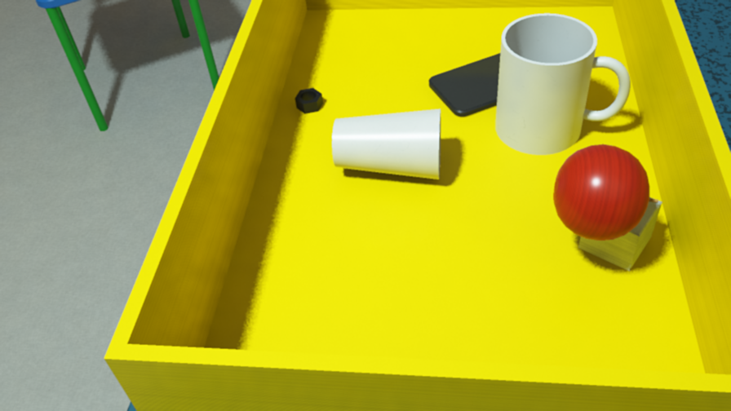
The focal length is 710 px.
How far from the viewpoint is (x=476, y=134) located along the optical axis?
2.358 feet

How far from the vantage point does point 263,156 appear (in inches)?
28.34

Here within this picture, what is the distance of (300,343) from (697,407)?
289mm

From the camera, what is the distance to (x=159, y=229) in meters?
0.497

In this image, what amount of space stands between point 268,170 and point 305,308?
0.177 metres

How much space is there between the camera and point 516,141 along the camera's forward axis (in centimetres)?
69.1

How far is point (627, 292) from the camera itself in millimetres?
571

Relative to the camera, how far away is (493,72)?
2.546ft

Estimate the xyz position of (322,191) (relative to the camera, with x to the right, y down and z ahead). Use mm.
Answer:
(-41, -14, 679)

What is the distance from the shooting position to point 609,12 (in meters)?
0.855

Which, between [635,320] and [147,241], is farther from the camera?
[147,241]

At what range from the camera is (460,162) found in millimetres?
692

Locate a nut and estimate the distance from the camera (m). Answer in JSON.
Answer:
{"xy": [308, 100], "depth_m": 0.757}

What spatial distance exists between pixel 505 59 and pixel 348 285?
0.250 m

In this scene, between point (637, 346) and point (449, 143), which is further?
point (449, 143)

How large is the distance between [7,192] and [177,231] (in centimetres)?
180.7

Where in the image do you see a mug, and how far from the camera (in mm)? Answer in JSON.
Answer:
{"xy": [550, 90], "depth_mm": 636}

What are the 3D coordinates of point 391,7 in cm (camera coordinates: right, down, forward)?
(3.2, -25.0, 89.7)

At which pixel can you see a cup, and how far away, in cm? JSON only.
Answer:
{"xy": [390, 143], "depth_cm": 64.1}

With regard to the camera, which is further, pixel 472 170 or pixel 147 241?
pixel 147 241
